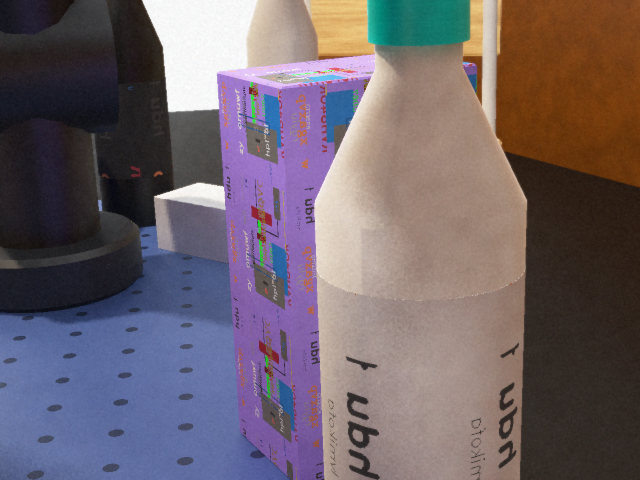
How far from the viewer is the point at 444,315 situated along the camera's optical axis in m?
0.287

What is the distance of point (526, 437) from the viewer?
5.883 feet

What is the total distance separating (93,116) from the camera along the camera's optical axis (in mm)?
630

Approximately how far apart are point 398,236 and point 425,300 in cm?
2.0

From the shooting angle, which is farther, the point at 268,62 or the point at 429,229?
the point at 268,62

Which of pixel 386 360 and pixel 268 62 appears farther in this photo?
pixel 268 62

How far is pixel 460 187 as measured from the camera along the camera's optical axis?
0.283m

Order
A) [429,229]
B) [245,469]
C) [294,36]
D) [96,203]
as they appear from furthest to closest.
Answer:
[294,36] → [96,203] → [245,469] → [429,229]

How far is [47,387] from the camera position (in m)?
0.525

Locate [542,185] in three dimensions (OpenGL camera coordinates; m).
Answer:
(0.770, 0.189, -3.485)

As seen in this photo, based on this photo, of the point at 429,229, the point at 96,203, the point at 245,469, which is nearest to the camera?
the point at 429,229

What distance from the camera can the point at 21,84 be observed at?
0.600 m

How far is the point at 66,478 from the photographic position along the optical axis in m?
0.436

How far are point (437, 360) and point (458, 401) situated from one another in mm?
15

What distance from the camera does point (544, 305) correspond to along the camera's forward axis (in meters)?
2.402

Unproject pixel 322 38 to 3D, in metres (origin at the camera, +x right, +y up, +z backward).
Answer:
(0.005, 0.417, -2.081)

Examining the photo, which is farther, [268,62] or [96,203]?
[268,62]

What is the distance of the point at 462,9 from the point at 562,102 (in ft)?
11.567

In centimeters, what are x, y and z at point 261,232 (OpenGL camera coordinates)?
(-2.4, 0.3, -40.9)

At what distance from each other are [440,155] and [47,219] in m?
0.409

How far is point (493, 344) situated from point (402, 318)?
0.030 metres

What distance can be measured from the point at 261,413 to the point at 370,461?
0.142m

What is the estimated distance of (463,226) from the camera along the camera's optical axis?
281 millimetres
